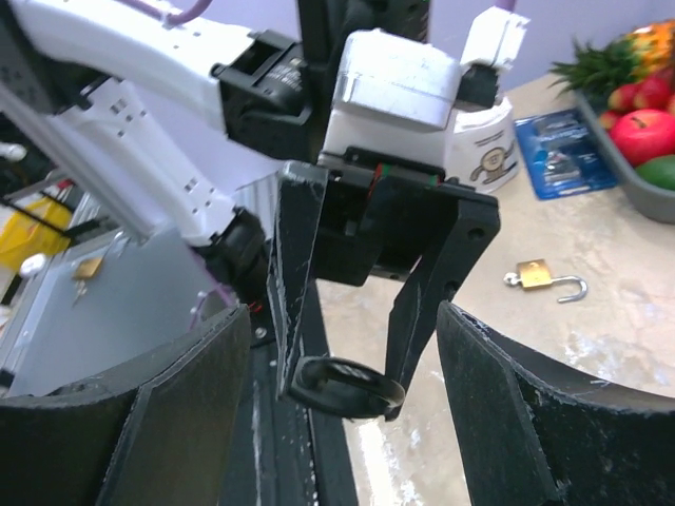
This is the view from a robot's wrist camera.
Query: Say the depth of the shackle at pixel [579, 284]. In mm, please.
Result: 471 mm
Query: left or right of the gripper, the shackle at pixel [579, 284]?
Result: right
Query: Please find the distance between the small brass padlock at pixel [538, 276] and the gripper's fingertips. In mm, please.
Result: 407 mm
